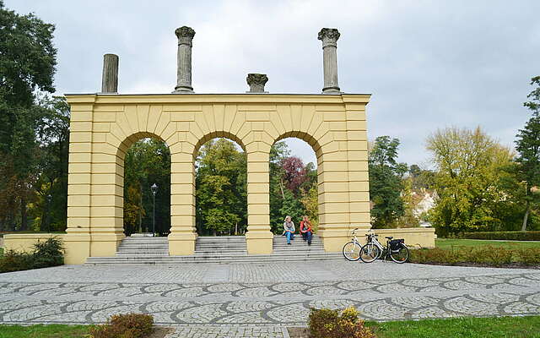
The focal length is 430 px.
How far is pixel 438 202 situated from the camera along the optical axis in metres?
43.8

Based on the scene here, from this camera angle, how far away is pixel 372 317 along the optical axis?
7.12 metres

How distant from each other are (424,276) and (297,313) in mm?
5671

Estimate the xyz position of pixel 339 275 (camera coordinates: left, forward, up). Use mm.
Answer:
(-2070, 12672, -3149)

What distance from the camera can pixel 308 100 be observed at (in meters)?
19.6

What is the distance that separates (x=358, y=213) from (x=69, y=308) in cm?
1340

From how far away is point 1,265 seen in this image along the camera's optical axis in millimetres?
15180

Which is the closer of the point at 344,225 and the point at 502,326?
the point at 502,326

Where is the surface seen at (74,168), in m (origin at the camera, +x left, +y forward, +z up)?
(8.51, 18.56, 0.02)

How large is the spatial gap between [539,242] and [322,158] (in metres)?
18.9

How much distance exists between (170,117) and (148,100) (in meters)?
1.25

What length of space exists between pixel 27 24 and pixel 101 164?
16.8m

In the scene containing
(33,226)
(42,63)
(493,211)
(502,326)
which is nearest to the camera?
(502,326)

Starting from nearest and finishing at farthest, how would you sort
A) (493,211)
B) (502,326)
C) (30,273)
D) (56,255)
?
(502,326) → (30,273) → (56,255) → (493,211)

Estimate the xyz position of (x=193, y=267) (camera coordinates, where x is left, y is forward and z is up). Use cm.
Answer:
(280, 1561, -360)

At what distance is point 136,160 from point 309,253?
109 ft

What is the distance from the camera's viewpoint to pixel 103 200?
18641 mm

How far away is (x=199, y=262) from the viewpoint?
683 inches

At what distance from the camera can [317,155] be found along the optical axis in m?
20.5

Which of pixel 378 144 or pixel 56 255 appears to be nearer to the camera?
pixel 56 255

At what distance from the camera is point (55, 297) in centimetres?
944

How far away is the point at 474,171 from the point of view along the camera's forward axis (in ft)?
135

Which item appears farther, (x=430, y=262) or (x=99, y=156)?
(x=99, y=156)
